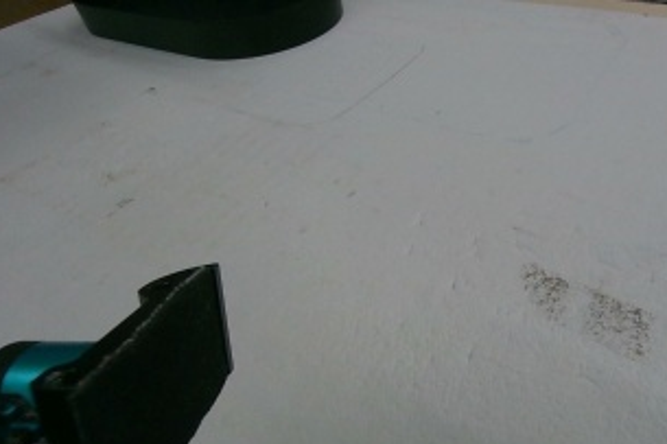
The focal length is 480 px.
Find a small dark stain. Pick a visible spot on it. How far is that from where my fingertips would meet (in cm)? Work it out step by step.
Where the fingertips would meet: at (439, 298), depth ≈ 11.2 cm
Small dark stain: at (545, 285), depth ≈ 18.9 cm
Forward = object depth − fingertip depth = 18.9 − 11.2 = 7.7 cm
Right of the fingertips ≈ 4.9 cm
Down from the fingertips ≈ 0.0 cm
Straight-line distance = √(forward² + right² + down²) = √(7.7² + 4.9² + 0.0²) = 9.1 cm
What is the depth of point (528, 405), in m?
0.155
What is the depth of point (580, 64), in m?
0.316
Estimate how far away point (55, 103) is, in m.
0.358
